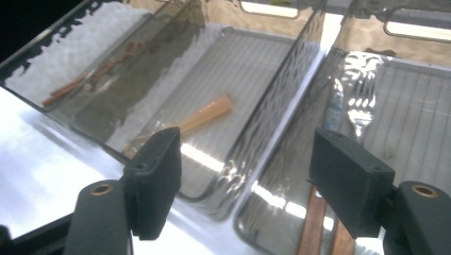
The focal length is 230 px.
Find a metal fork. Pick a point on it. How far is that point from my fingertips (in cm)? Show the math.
Where the fingertips would meet: at (243, 141), depth ≈ 11.2 cm
Metal fork: at (362, 101), depth ≈ 24.5 cm
Ahead = object depth − fingertip depth = 24.5 − 11.2 = 13.3 cm
Right of the fingertips ≈ 13.7 cm
Down from the fingertips ≈ -3.4 cm
Distance = √(ahead² + right² + down²) = √(13.3² + 13.7² + (-3.4)²) = 19.4 cm
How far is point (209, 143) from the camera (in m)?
0.255
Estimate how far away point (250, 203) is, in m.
0.142
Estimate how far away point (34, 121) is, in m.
0.338
